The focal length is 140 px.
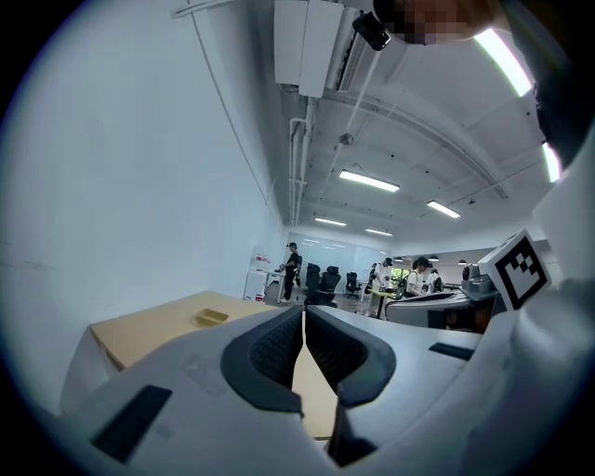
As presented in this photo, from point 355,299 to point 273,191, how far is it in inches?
170.20

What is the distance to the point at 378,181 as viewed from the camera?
83.05 inches

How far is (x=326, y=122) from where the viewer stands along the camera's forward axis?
196.1cm

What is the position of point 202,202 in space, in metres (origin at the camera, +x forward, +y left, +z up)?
(0.822, 0.646, 0.236)

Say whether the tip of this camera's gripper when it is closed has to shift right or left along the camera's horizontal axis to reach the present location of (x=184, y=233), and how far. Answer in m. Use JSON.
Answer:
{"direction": "left", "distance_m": 0.697}

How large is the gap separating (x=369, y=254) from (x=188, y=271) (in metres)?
5.134

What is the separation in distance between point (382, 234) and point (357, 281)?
77.43 inches

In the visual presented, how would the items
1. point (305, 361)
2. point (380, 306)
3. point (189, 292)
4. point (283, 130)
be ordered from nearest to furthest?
point (305, 361)
point (189, 292)
point (283, 130)
point (380, 306)

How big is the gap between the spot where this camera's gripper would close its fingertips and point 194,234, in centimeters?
99.3

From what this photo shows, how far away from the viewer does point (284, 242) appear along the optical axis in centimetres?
474.0

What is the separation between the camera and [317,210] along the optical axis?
15.710 feet

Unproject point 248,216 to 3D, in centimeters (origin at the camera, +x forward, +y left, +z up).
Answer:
(175.5, 64.6, 27.5)

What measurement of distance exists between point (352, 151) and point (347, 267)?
3546mm

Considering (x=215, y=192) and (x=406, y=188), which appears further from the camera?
(x=406, y=188)

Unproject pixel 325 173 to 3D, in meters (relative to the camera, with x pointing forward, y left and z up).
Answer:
(3.498, -0.727, 1.700)

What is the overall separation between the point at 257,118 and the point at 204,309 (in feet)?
5.836

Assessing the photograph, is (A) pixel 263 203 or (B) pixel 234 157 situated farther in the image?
(A) pixel 263 203

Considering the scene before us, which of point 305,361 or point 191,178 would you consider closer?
point 305,361

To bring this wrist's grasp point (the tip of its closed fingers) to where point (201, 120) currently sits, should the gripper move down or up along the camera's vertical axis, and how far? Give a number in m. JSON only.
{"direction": "up", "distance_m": 0.722}

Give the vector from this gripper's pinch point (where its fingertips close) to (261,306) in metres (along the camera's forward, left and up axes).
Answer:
(0.922, 0.300, -0.497)

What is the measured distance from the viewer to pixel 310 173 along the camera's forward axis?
3.660 metres

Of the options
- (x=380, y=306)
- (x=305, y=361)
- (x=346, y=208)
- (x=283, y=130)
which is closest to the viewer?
(x=305, y=361)

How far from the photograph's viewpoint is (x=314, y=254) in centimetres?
466.6

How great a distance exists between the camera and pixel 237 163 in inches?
45.29

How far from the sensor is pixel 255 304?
1.040m

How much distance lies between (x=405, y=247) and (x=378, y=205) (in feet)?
6.290

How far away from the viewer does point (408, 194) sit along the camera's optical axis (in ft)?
10.884
